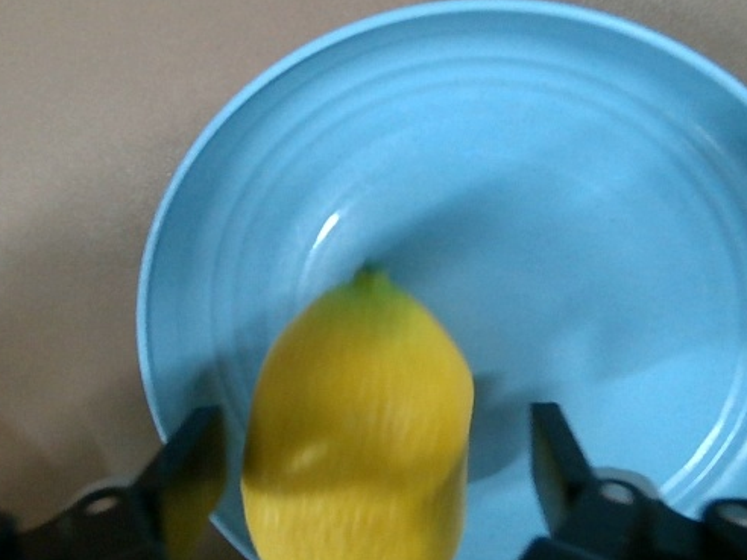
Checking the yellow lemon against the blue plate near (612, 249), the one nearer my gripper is the yellow lemon.
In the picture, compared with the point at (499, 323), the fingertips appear lower.
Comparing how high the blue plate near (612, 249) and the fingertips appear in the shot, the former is higher.
